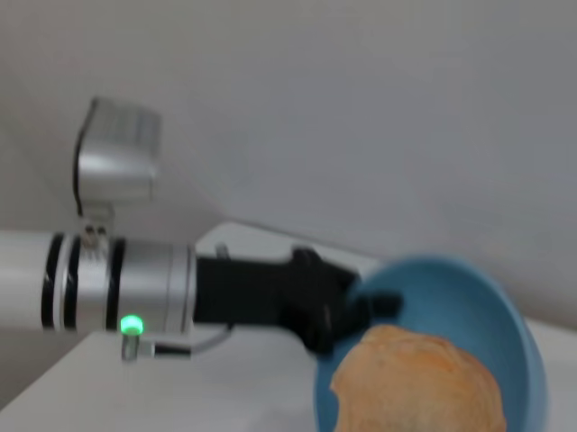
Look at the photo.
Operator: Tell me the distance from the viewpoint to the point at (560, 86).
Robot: Its depth is about 36.7 centimetres.
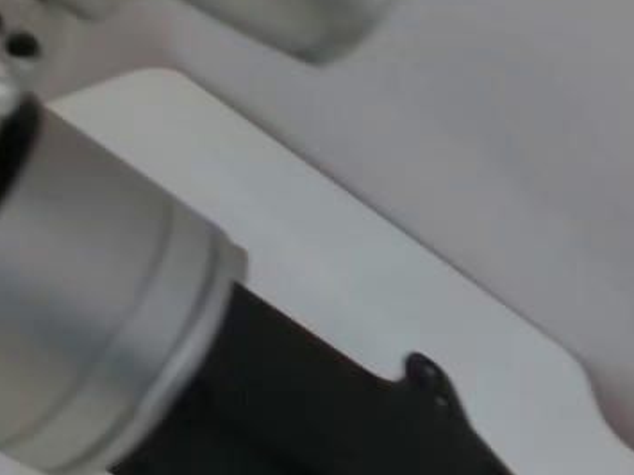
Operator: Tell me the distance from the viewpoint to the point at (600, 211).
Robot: Its depth is about 45.8 centimetres.
